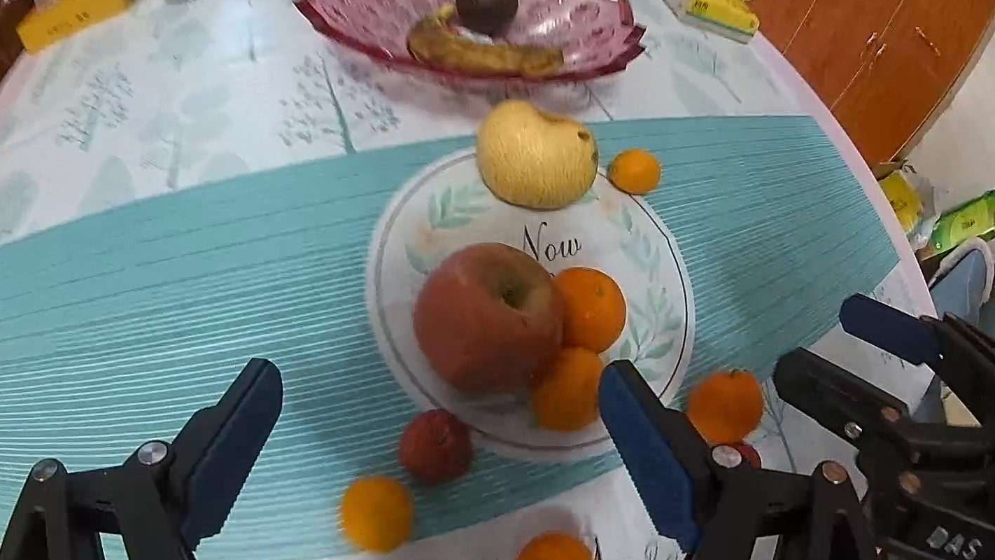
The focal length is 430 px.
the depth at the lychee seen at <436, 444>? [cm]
I'd say 16.6 cm.
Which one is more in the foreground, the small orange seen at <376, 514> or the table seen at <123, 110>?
Pretty sure it's the small orange.
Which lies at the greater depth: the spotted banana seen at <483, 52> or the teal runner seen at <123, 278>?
My answer is the spotted banana.
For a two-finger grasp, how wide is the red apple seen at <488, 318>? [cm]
I'd say 6.6 cm.
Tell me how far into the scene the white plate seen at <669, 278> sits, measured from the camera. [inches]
Somewhere near 9.8 in.
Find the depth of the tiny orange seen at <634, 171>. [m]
0.261 m.
